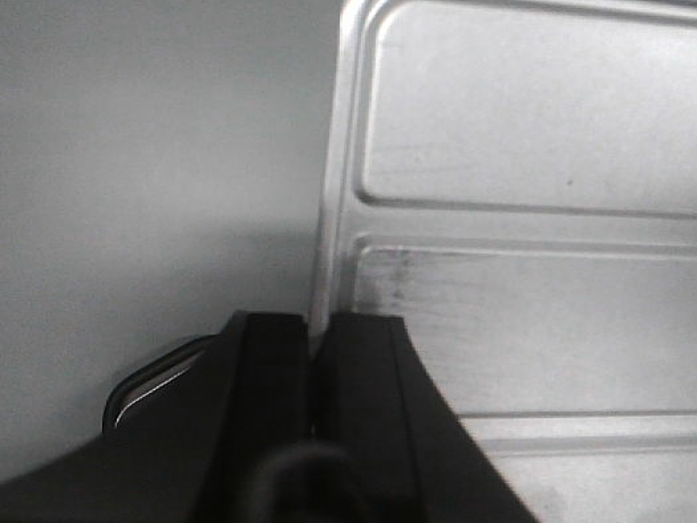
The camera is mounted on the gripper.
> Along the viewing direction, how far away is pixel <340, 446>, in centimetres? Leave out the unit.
8.4
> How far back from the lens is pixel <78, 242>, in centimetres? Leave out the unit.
94.8
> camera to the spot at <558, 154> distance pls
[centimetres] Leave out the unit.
14.3
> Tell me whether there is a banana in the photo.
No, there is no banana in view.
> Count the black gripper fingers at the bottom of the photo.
Two fingers
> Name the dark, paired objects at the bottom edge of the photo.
The gripper's fingers
